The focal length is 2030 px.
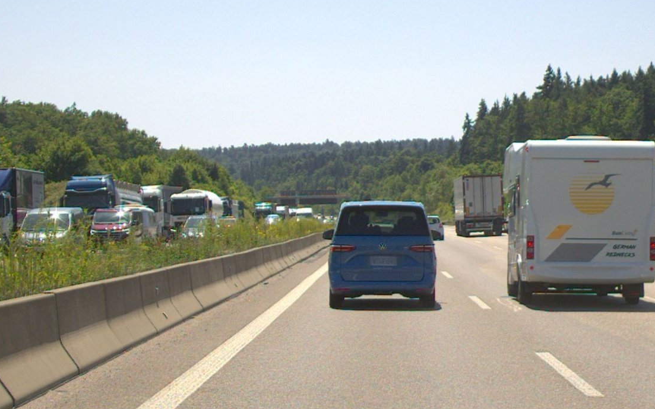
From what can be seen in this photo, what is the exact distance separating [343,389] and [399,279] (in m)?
15.6

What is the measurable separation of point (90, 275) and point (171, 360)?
2719 mm

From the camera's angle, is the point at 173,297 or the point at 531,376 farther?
the point at 173,297

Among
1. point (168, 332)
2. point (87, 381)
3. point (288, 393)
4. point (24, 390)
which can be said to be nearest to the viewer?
point (24, 390)

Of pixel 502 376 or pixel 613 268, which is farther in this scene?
pixel 613 268

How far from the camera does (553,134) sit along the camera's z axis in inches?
1352

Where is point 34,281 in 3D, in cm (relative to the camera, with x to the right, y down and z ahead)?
(-280, 73, 1962)

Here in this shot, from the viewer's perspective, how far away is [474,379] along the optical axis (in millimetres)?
19475

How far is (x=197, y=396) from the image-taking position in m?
17.5

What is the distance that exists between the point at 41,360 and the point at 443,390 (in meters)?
3.56

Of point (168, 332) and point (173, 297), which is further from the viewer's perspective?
point (173, 297)

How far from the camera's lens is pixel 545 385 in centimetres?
1866

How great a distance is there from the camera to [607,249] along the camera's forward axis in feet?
112

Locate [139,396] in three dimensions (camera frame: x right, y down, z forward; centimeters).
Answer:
(-161, 163, 1749)

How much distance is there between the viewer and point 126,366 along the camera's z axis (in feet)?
68.4

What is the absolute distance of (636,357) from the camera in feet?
73.6

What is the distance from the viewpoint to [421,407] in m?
16.4

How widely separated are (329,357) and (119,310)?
250cm

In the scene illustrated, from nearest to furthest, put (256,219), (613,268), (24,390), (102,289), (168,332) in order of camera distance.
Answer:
(24,390), (102,289), (168,332), (613,268), (256,219)

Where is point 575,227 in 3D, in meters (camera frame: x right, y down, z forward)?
(4.19, 0.39, 34.29)

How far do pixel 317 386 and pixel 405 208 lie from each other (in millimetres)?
15552

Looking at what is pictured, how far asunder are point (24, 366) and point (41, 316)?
1296 millimetres

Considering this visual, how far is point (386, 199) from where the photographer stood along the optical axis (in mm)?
34335
